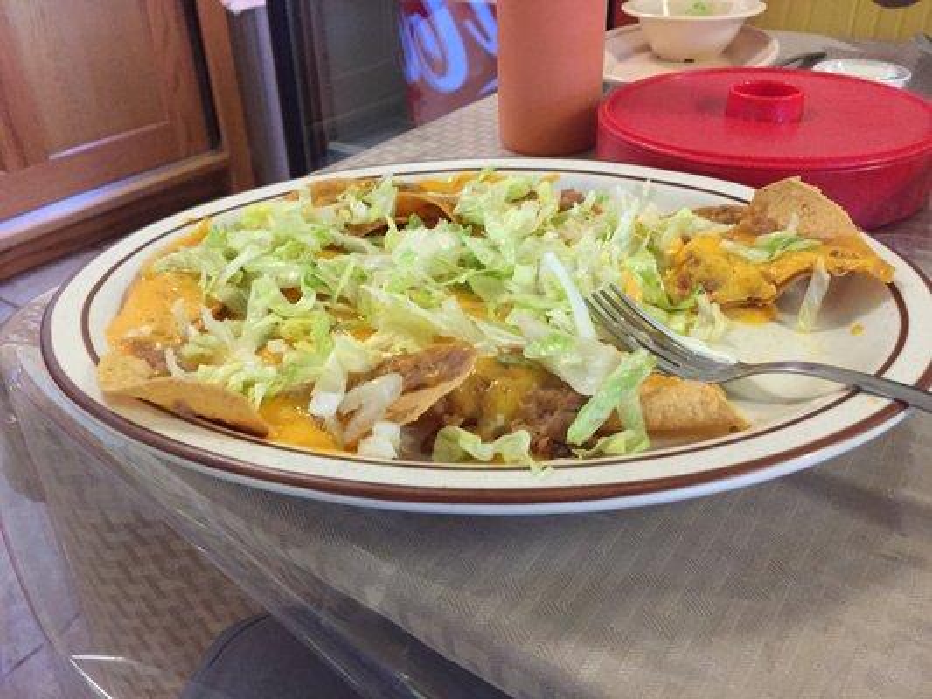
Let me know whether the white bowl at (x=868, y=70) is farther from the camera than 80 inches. no
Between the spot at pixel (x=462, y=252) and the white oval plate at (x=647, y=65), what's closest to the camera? the spot at pixel (x=462, y=252)
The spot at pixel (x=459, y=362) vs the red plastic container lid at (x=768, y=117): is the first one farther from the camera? no
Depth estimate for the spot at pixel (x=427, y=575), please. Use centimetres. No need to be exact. ~60 centimetres
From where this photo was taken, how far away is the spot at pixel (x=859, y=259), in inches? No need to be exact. ~28 inches
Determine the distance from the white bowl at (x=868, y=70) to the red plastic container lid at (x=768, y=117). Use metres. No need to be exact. ~0.26 metres
